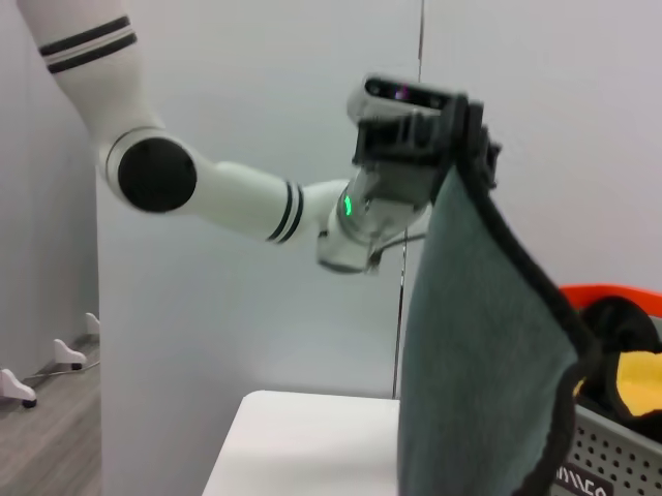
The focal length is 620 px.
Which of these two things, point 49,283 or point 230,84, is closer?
point 230,84

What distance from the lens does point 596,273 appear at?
0.799 m

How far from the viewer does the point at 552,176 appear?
77.1 cm

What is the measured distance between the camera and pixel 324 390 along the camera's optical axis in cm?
81.5

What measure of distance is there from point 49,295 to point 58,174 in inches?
18.05

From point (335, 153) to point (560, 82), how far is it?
278 millimetres

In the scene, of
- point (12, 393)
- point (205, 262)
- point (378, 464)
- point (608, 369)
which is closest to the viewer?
point (608, 369)

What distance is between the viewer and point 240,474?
0.610 metres

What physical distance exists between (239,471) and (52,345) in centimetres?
208.6

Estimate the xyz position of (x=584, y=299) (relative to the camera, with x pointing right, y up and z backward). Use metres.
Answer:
(0.259, -0.052, -0.661)

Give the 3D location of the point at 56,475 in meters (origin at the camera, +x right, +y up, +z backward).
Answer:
(-0.791, -0.637, -1.778)

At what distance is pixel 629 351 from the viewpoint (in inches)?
23.60

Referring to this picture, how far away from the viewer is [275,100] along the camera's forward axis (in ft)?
2.444

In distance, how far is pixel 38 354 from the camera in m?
2.357

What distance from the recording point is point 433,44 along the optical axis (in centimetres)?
73.4

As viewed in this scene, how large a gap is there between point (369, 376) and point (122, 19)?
0.523m

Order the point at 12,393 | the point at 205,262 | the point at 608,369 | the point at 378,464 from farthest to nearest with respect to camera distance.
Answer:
the point at 12,393, the point at 205,262, the point at 378,464, the point at 608,369

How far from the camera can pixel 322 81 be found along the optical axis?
2.428ft

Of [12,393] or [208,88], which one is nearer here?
[208,88]

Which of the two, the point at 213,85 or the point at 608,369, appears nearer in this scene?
the point at 608,369

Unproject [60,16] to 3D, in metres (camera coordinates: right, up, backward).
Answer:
(-0.194, 0.163, -0.441)

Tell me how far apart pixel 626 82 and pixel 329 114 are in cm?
35.3

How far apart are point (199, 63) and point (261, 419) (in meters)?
0.420
